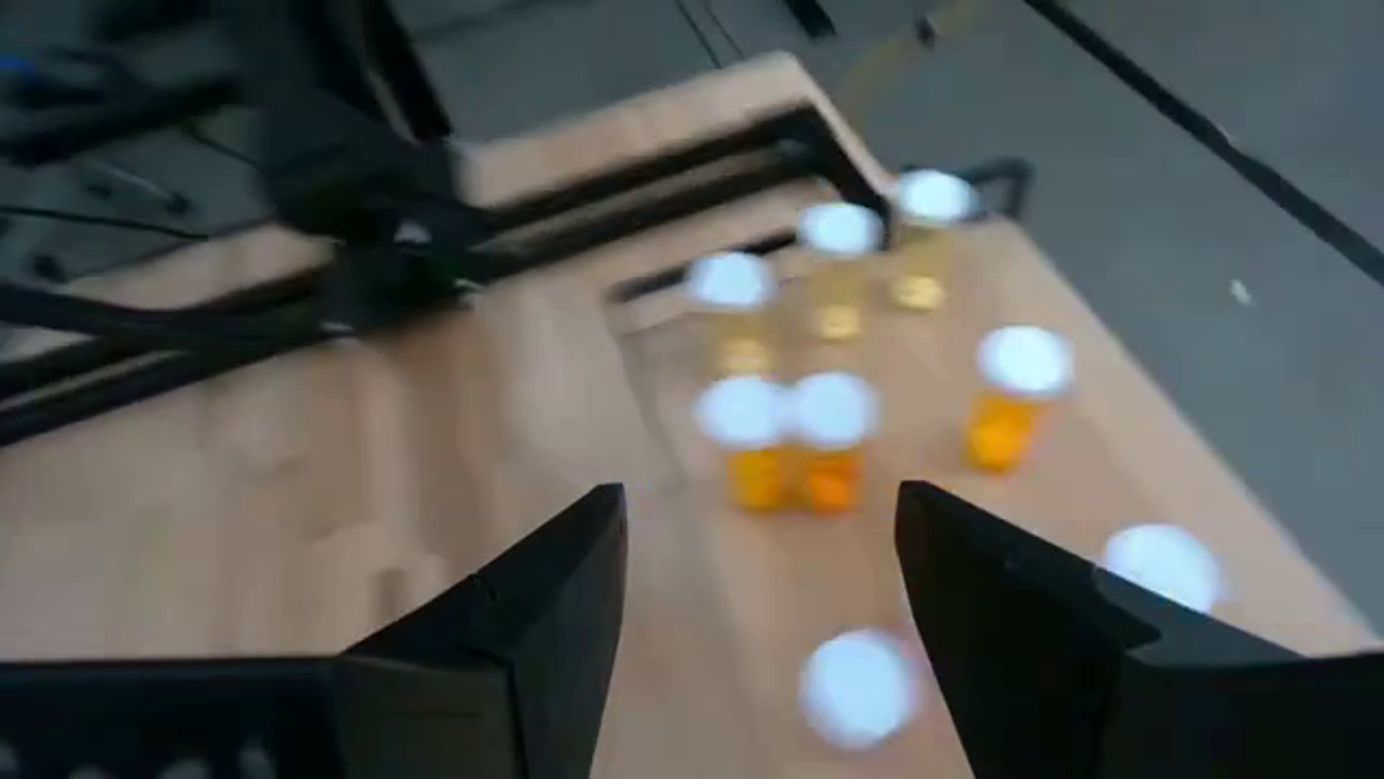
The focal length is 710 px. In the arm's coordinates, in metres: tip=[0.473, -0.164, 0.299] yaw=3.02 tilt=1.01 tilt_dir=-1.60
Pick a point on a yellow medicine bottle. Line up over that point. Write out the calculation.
Yellow medicine bottle: pixel (1026, 353)
Where the gripper would land: (803, 724)
Error right in the picture ≈ 0.082 m
Error up in the picture ≈ 0.097 m
Picture right, in the arm's axes = (cos(yaw), sin(yaw)) = (cos(3.02), sin(3.02)) = (-0.993, 0.121)
Picture up, in the arm's axes = (-sin(yaw), cos(yaw)) = (-0.121, -0.993)
Move = error right * picture right + error up * picture up = 0.082 * (-0.993, 0.121) + 0.097 * (-0.121, -0.993) = (-0.093, -0.086) m
Target = tip + move = (0.473, -0.164) + (-0.093, -0.086) = (0.380, -0.250) m
Length of the move = sqrt((-0.093)^2 + (-0.086)^2) = 0.127 m
Lined up before the move (within 0.02 m)? 0.127 >= 0.02, so no
